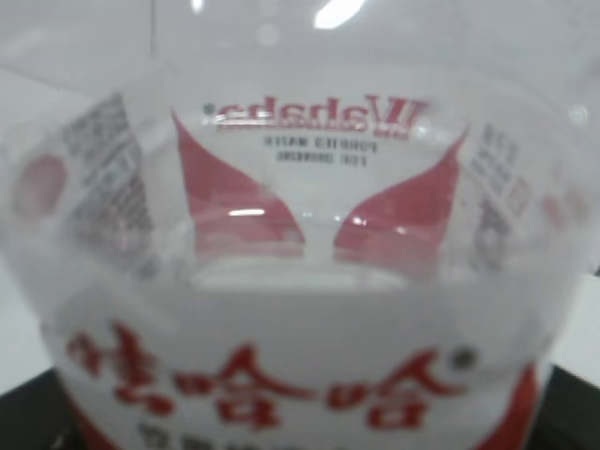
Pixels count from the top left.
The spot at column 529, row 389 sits three inches from the camera.
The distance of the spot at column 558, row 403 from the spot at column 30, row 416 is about three inches.
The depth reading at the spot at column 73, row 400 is three inches.
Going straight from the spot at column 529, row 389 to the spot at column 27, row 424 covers three inches.
